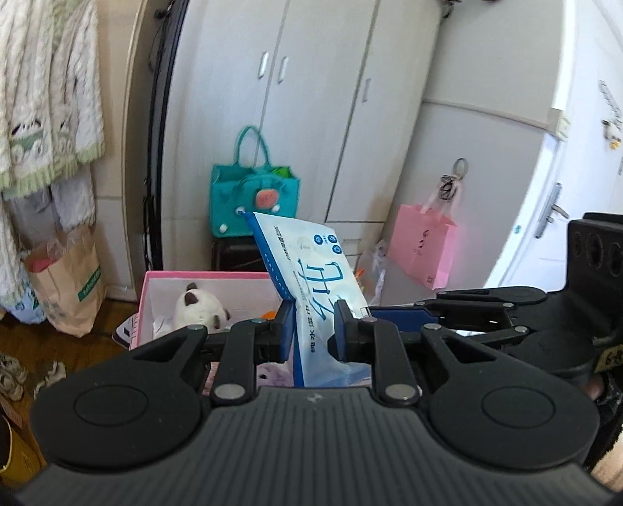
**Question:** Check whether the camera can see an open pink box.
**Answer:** Yes.

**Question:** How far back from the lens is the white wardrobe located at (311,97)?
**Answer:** 97.9 centimetres.

